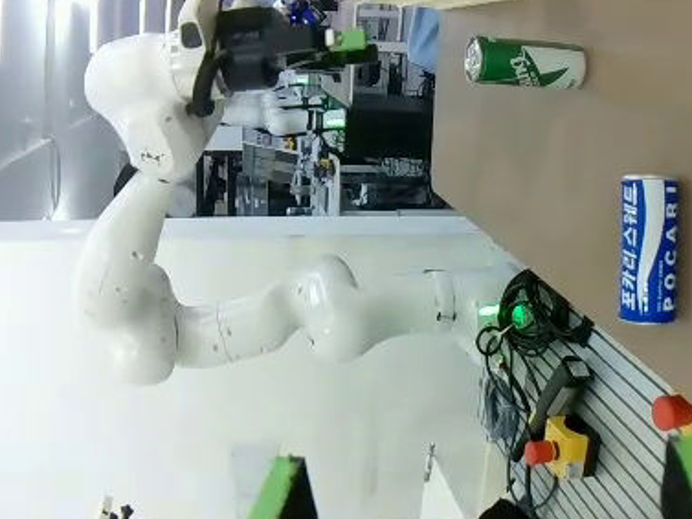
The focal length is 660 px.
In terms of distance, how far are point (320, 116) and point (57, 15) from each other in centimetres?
237.7

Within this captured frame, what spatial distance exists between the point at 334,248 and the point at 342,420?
0.56m

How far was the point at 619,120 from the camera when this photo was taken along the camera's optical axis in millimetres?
636

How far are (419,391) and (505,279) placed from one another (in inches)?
42.04

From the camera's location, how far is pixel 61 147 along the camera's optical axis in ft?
13.91

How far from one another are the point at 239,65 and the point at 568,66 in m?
0.37

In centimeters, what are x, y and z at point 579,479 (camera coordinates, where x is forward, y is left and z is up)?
(96.9, -36.2, -35.3)

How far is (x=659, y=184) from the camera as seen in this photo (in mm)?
524

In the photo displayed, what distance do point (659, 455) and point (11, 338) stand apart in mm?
1901

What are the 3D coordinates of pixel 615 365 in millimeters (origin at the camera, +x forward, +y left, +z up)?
(871, -376, -152)

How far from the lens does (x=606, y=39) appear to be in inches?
25.60

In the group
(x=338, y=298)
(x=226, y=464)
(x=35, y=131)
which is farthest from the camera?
(x=35, y=131)

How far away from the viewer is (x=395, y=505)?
222.1 centimetres

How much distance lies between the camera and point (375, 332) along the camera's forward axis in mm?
1118

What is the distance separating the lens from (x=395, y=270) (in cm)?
211.9

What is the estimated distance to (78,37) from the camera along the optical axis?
447.8 centimetres

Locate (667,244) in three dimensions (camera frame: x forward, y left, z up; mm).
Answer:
(526, -276, 12)

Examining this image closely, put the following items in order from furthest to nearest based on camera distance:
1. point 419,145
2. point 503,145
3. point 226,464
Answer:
point 419,145 → point 226,464 → point 503,145

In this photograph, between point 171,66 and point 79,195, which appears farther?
point 79,195

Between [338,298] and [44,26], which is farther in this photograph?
[44,26]

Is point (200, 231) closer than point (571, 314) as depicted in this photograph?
No

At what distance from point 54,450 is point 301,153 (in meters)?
1.87

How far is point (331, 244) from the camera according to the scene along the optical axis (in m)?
2.07
